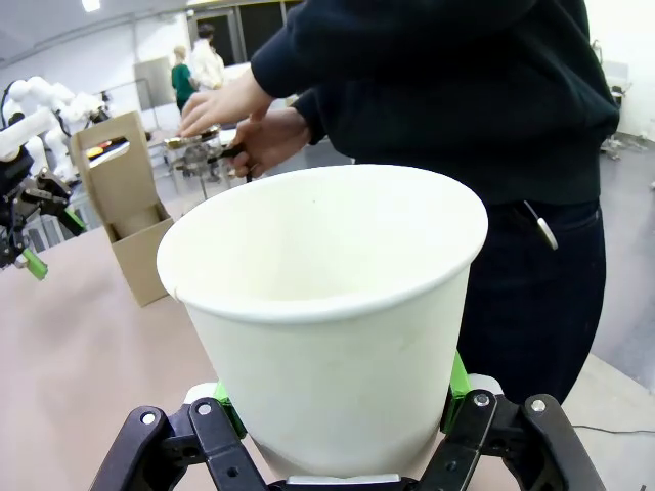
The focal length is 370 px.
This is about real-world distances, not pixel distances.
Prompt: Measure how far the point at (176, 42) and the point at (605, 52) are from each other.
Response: 622 cm

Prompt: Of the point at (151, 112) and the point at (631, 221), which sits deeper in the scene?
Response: the point at (151, 112)

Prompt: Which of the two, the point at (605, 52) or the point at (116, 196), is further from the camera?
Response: the point at (605, 52)

